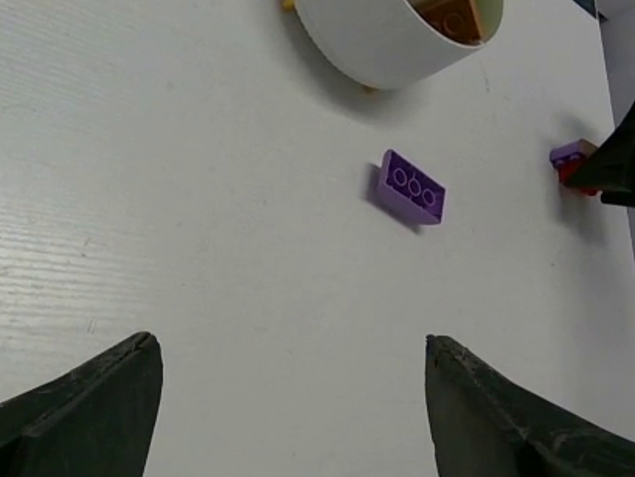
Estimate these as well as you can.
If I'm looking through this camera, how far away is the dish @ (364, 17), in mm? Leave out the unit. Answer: 399
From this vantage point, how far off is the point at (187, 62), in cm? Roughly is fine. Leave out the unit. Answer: 38
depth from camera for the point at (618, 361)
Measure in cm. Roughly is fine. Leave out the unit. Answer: 65
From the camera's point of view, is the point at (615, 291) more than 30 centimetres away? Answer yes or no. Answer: yes
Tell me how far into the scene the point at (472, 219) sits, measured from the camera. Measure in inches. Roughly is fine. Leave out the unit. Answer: 21
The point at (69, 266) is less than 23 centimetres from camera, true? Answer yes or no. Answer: no
